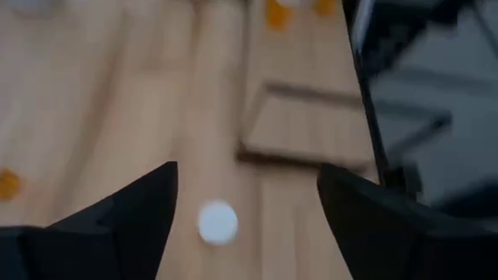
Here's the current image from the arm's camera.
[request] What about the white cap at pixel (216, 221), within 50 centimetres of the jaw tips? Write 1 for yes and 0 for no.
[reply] 1
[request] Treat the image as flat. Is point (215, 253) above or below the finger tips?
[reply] below
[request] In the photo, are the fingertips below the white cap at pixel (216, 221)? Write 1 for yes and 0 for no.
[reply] 0
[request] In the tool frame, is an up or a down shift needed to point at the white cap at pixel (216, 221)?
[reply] down
